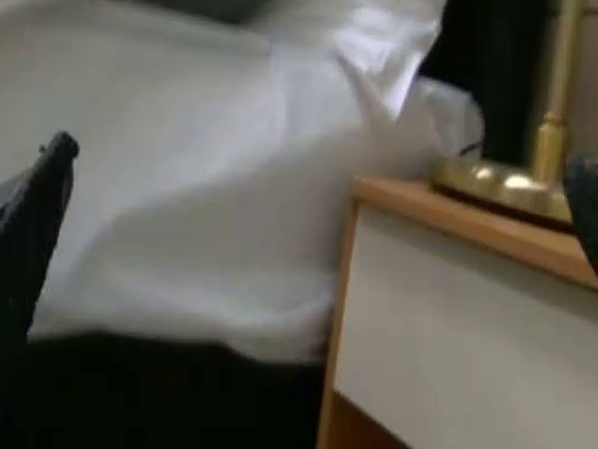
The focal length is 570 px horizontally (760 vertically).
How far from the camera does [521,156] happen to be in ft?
2.439

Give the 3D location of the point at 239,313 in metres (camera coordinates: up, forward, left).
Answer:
(-0.059, 0.504, 0.054)

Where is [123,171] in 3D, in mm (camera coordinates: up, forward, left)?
(30, 417, 132)

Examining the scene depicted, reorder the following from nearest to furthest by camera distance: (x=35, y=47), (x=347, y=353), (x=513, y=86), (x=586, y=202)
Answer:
(x=586, y=202) → (x=35, y=47) → (x=347, y=353) → (x=513, y=86)

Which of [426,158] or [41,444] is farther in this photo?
[426,158]

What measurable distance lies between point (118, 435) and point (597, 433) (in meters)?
0.381

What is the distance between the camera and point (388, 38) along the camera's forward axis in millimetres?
612

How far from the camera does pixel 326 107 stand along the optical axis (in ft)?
1.756

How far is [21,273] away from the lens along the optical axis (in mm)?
99

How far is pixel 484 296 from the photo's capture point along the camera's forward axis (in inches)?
16.89

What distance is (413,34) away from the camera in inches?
25.69

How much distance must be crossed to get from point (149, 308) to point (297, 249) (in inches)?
5.98

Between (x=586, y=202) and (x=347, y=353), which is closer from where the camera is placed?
(x=586, y=202)

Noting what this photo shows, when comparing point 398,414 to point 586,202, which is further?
point 398,414

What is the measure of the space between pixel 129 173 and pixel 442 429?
28.6 centimetres

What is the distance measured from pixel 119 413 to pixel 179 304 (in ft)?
0.360

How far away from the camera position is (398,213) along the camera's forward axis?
0.487m

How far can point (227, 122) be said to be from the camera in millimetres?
473

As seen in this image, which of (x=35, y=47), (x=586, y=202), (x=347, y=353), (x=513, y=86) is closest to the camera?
(x=586, y=202)

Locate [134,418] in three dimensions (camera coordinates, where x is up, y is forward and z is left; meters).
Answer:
(-0.132, 0.517, 0.151)

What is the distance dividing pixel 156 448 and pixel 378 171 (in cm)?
29.7

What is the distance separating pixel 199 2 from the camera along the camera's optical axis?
56.0cm

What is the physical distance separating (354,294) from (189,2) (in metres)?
0.266
